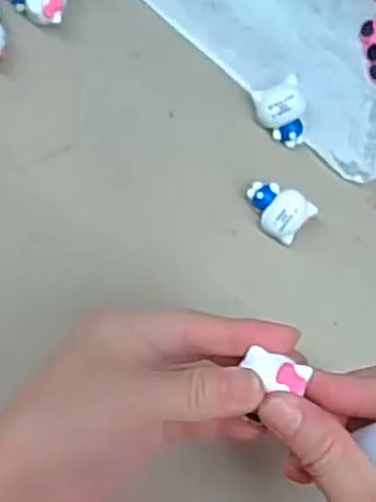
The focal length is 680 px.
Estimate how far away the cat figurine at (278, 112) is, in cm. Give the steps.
Opposite edges: (271, 85), (295, 147)
Actual size: about 3.6 cm
Apparent size = sqrt((295 - 271)^2 + (147 - 85)^2) = 66 px
Distance from the camera = focal length * actual size / apparent size = 680 * 3.6 / 66 = 37.1 cm
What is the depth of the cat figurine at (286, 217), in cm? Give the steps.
Opposite edges: (251, 184), (302, 230)
Actual size: about 3.7 cm
Apparent size = sqrt((302 - 251)^2 + (230 - 184)^2) = 69 px
Distance from the camera = focal length * actual size / apparent size = 680 * 3.7 / 69 = 36.5 cm
